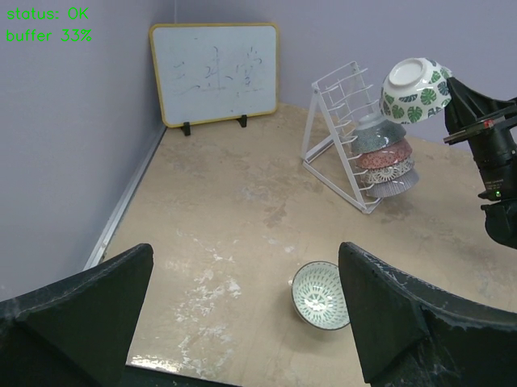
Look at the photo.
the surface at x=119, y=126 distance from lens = 57.9 cm
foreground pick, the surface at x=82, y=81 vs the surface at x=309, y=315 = the surface at x=82, y=81
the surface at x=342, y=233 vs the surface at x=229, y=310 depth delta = 13.7 cm
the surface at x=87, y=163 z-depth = 50.1 cm
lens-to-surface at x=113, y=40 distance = 49.5 cm
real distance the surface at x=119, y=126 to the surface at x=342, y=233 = 49.4 cm
